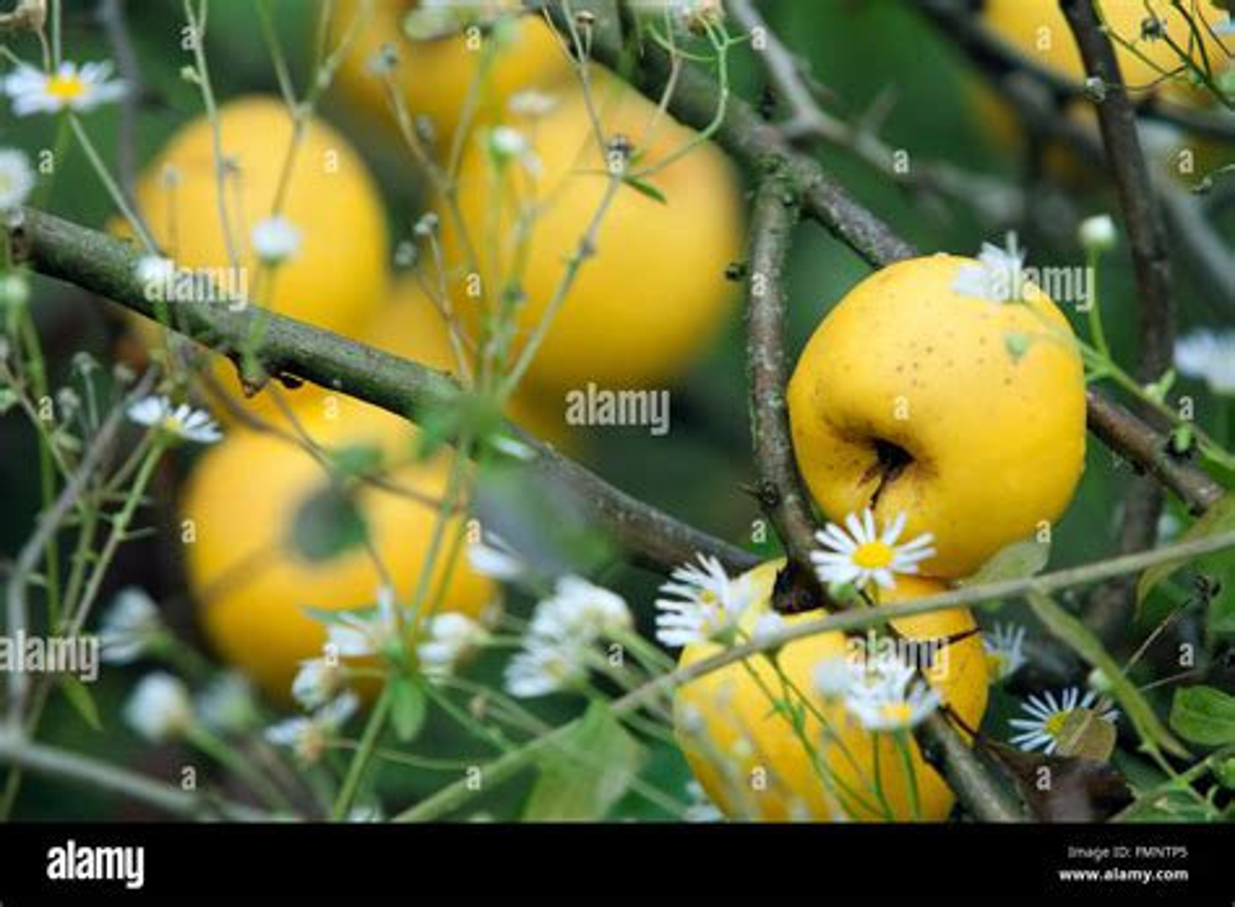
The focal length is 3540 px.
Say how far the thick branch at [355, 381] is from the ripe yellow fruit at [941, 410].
About 8.9cm
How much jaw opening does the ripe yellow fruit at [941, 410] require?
About 4.4cm
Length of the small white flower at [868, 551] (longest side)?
About 1.8cm
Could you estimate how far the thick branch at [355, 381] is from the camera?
About 53.5cm
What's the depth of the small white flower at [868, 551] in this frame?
About 50.9cm
